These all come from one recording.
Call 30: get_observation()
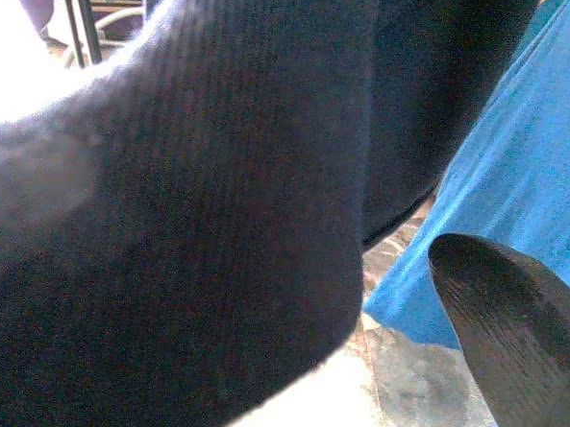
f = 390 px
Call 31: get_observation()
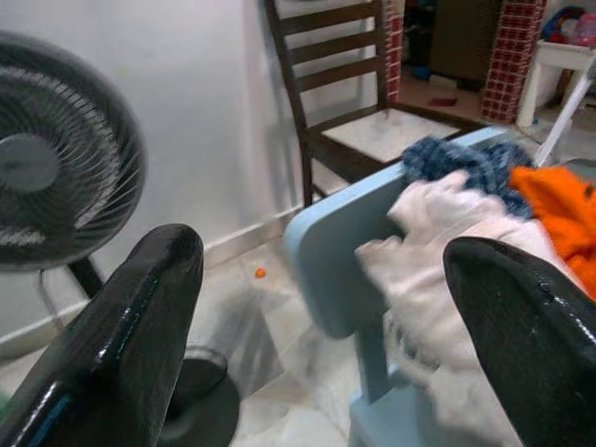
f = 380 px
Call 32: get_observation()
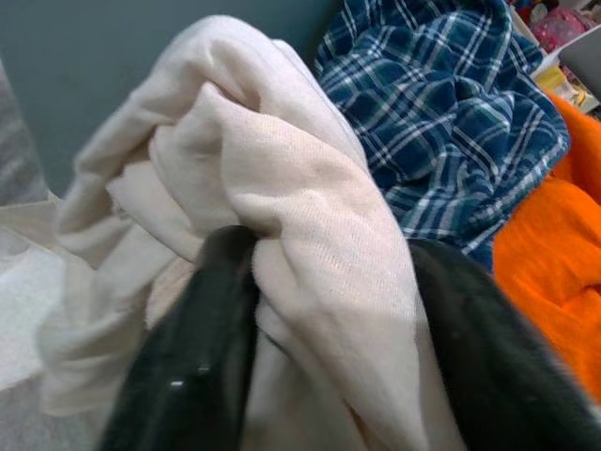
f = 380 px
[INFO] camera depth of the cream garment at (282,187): 78 mm
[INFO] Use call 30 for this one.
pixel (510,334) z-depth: 70 mm
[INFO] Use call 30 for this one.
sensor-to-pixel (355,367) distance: 769 mm
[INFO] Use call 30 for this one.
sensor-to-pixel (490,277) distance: 78 mm
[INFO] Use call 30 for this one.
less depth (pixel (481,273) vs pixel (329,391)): Pixel (481,273)
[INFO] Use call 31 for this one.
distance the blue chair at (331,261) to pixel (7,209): 373 mm
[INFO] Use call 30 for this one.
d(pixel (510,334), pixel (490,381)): 11 mm
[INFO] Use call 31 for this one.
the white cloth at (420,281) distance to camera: 301 mm
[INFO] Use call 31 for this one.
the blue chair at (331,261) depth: 424 mm
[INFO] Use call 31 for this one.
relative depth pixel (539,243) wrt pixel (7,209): -144 mm
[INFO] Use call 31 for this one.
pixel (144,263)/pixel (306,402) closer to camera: Pixel (144,263)
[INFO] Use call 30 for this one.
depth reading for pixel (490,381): 74 mm
